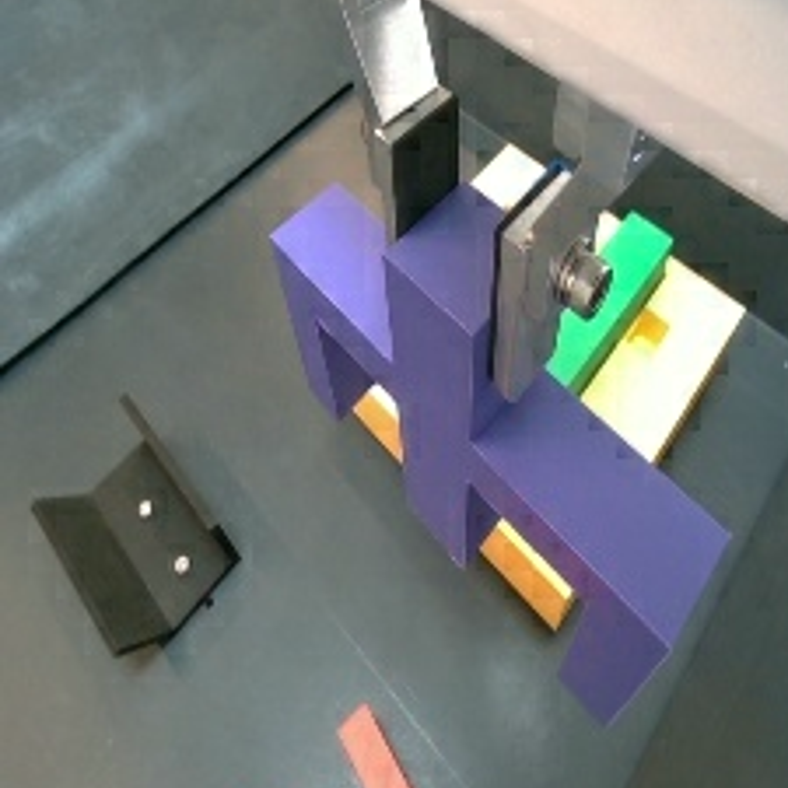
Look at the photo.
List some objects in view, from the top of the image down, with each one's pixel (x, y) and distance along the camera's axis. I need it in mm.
1. green block: [639, 253], 402 mm
2. yellow block: [677, 341], 403 mm
3. black metal bracket: [141, 551], 403 mm
4. yellow block: [548, 597], 348 mm

